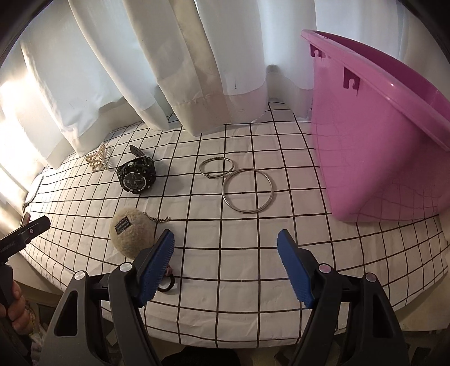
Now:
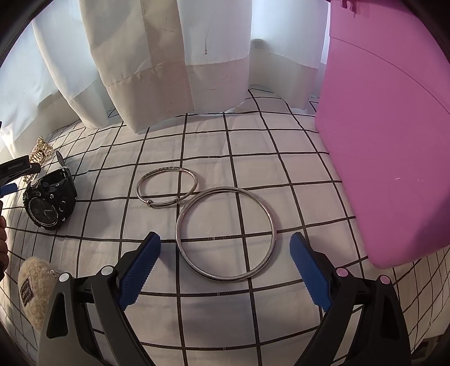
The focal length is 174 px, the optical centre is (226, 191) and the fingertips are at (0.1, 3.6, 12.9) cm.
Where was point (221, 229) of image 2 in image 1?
[245, 188]
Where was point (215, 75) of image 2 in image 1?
[242, 101]
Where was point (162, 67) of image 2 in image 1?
[210, 96]
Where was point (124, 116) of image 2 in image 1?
[186, 125]
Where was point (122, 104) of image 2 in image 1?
[184, 118]
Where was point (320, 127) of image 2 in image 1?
[312, 132]
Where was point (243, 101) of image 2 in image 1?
[263, 113]
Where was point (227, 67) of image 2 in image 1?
[250, 95]
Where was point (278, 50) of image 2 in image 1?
[286, 74]
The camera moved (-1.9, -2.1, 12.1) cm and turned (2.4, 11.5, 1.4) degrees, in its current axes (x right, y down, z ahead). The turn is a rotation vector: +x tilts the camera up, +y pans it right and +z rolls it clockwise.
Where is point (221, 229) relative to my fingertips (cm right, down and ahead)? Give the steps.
Same point in image 1: (245, 188)
Lens distortion: small
With the camera's turn undone = (245, 188) rotated by (-2.4, -11.5, -1.4) degrees = (210, 195)
Shift in y = 195 - 229 = -34 px
Pixels from centre = 195 - 191 = 4 px
Depth = (focal length * move down - pixels from centre * move ahead) / shift = (174 * (-2.1) - 4 * 12.1) / (-34) = (-365.4 - 48.4) / (-34) = -413.8 / (-34) = 12.2 cm
Right of the camera = (x - centre x) * depth / focal length = (221 - 226) * 12.2 / 174 = -0.4 cm
Down from the camera = (y - centre y) * depth / focal length = (229 - 191) * 12.2 / 174 = 2.7 cm
Offset = (right, down, depth) - fingertips = (-0.4, 2.7, 12.2) - (0.1, 3.6, 12.9) = (-0.5, -0.9, -0.7) cm
Would closing now pinch that exact spot? maybe
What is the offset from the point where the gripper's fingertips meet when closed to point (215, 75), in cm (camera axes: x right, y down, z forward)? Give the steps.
Same point in image 1: (242, 101)
Lens distortion: too large to triangulate
Estimated depth ≈ 15.6 cm
Right of the camera ≈ -1.2 cm
Down from the camera ≈ -12.4 cm
Offset = (right, down, depth) - fingertips = (-1.2, -12.4, 15.6) - (0.1, 3.6, 12.9) = (-1.3, -16.0, 2.7) cm
Would closing now pinch that exact spot? no
